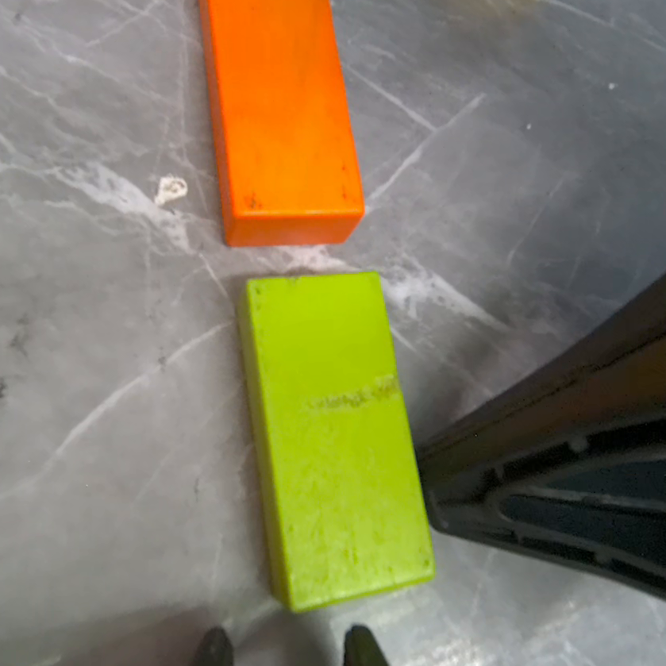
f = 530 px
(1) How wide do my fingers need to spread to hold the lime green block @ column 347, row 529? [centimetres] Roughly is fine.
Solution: Side to side, the width of the lime green block @ column 347, row 529 is about 3 centimetres.
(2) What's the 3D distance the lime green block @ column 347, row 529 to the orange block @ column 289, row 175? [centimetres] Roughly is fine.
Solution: Going straight from the lime green block @ column 347, row 529 to the orange block @ column 289, row 175 covers 7 centimetres.
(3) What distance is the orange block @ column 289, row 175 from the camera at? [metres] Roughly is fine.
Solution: The z-distance from the camera to the orange block @ column 289, row 175 is 0.11 metres.
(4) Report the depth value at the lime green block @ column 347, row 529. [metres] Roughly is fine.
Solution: In this image, the depth of the lime green block @ column 347, row 529 is roughly 0.10 metres.
